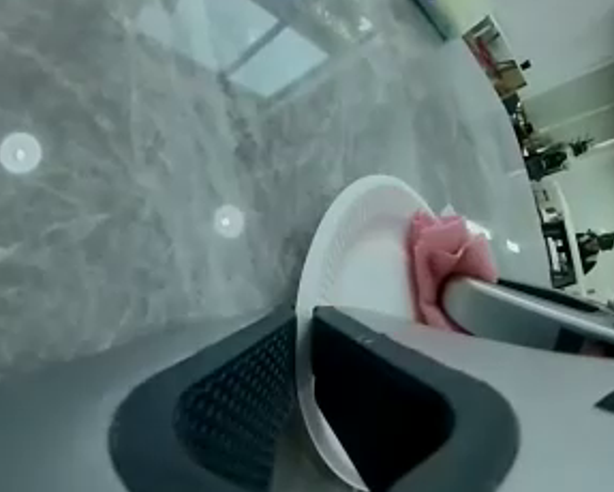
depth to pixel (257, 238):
4 inches
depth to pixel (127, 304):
3 inches
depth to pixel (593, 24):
90 inches
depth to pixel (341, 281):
5 inches
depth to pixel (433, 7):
13 inches
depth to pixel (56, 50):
3 inches
